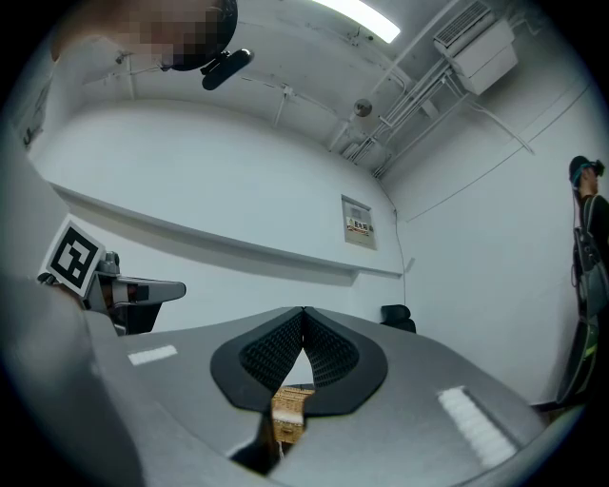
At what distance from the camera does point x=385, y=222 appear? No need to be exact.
Around 1.6m
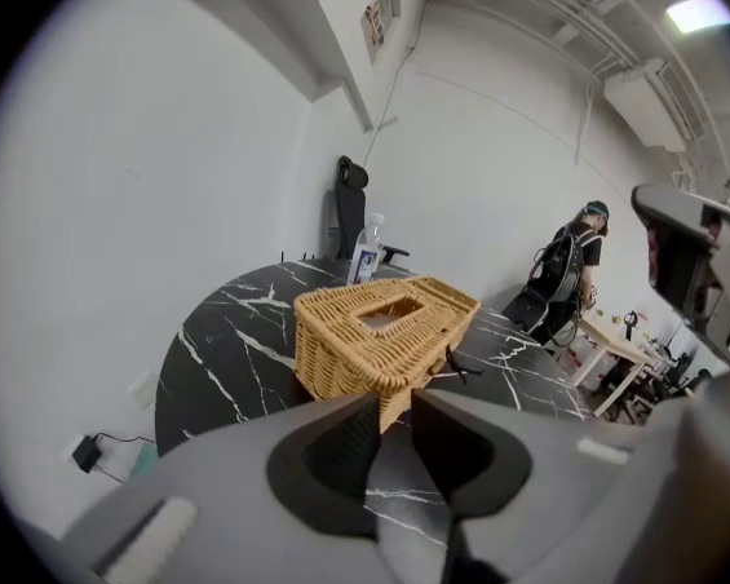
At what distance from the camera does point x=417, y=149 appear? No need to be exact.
Around 1.3m
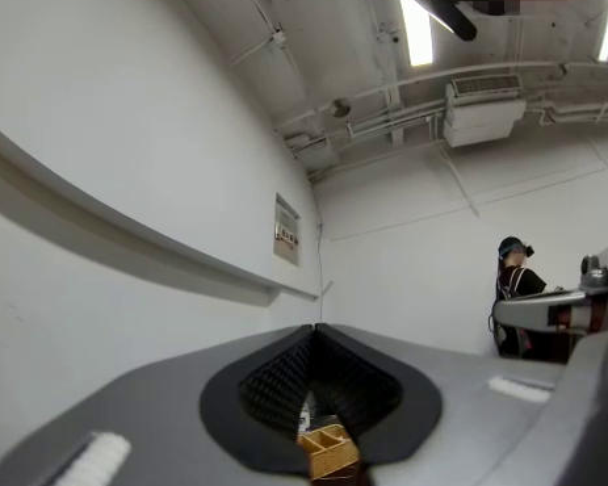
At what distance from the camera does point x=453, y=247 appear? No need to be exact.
Around 1.6m
